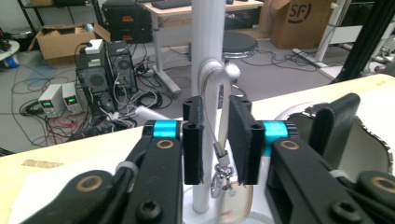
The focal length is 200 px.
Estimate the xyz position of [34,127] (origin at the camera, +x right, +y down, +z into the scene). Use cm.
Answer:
(-108.9, 10.3, 134.2)

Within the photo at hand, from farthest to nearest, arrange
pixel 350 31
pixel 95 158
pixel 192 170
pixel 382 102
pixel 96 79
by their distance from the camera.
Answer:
pixel 350 31 > pixel 96 79 > pixel 382 102 > pixel 95 158 > pixel 192 170

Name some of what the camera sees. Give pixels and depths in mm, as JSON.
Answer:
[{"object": "post", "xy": [210, 42], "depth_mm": 147}]

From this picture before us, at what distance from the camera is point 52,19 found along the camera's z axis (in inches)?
90.32

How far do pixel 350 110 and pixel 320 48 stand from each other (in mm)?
2163

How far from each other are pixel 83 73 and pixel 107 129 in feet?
1.201

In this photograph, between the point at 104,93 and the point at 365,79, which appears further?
the point at 104,93

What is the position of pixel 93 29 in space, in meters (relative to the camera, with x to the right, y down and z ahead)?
(-1.034, -0.820, 1.996)

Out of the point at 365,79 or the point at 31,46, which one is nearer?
the point at 365,79

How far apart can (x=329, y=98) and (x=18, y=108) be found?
6.358 feet

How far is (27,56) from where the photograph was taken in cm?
219.6

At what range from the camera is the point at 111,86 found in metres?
1.360

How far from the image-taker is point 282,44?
2449mm

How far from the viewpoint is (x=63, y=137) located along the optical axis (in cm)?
126.6

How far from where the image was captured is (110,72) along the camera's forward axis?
54.52 inches

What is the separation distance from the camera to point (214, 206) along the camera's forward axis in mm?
248

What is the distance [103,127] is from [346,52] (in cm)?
271.5

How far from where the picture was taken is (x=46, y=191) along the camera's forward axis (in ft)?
0.896
